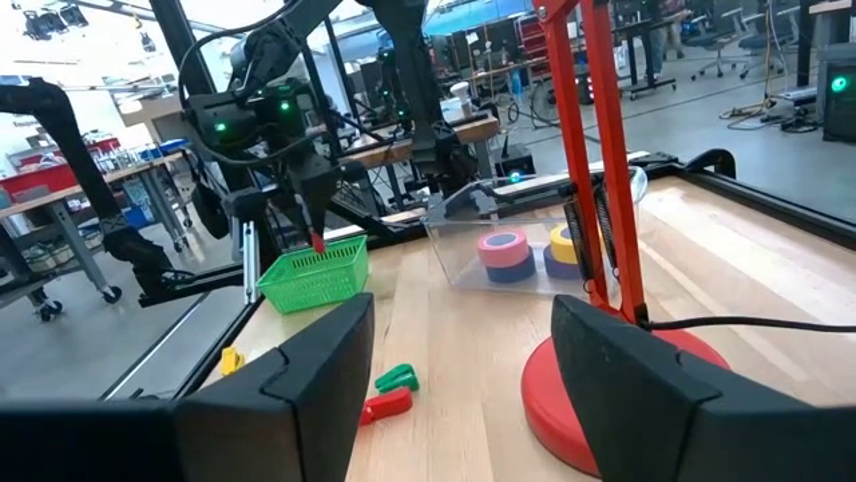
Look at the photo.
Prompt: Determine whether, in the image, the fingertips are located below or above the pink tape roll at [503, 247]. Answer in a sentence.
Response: The fingertips appear below the pink tape roll at [503, 247] in the image.

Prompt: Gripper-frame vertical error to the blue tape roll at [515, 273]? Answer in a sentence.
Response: The TCP, moving up or down in the end effector's frame to center on the blue tape roll at [515, 273], needs to go 0.157 meters down.

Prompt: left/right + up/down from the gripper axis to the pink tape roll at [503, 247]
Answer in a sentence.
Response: The sideways and vertical offset from the gripper's axis to the pink tape roll at [503, 247] is 0.074 meters right and 0.120 meters down.

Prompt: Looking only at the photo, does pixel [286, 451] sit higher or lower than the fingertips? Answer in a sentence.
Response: In the photo, pixel [286, 451] appears lower than the fingertips.

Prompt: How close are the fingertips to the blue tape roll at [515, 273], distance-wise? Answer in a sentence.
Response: The gap between the jaw tips and the blue tape roll at [515, 273] is about 0.401 meters.

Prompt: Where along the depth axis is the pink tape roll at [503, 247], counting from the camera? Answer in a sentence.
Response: The distance between the lens and the pink tape roll at [503, 247] is 0.478 meters.

